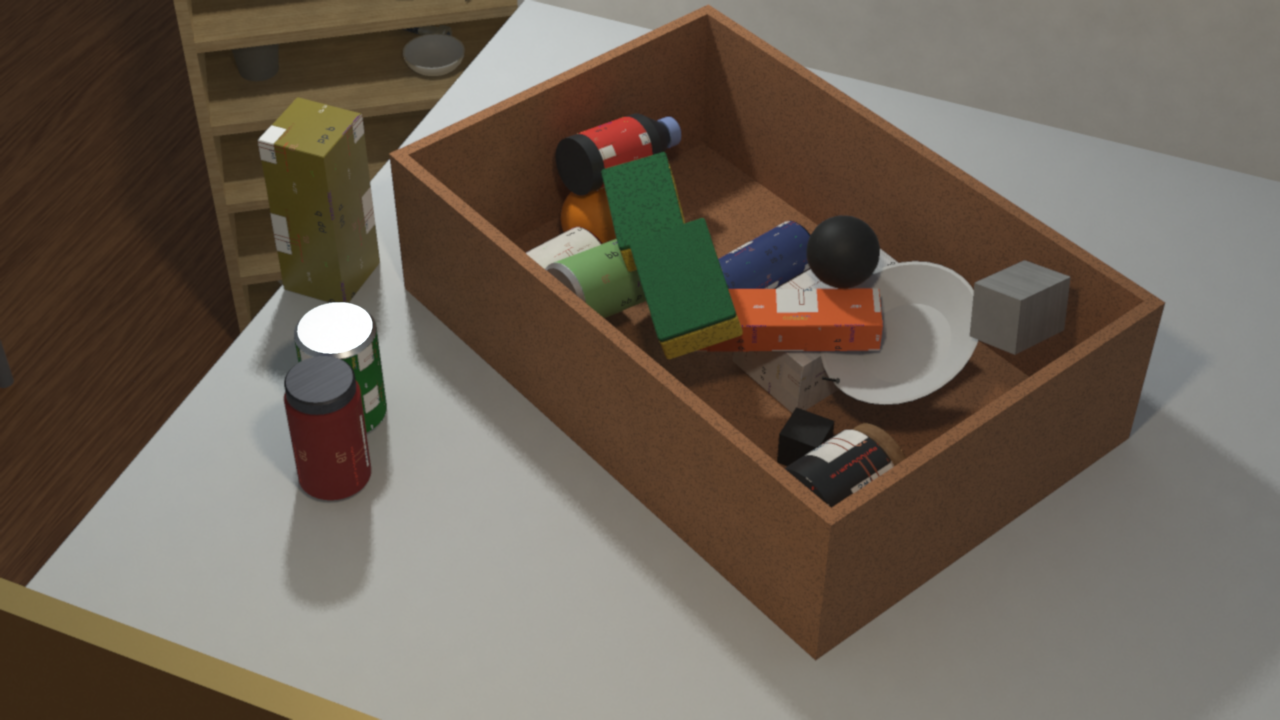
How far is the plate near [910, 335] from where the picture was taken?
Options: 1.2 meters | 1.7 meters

1.7 meters

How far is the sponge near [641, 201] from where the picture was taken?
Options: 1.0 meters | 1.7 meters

1.7 meters

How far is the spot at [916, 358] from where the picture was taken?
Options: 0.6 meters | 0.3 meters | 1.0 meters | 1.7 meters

1.7 meters

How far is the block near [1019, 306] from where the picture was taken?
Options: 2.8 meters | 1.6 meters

1.6 meters

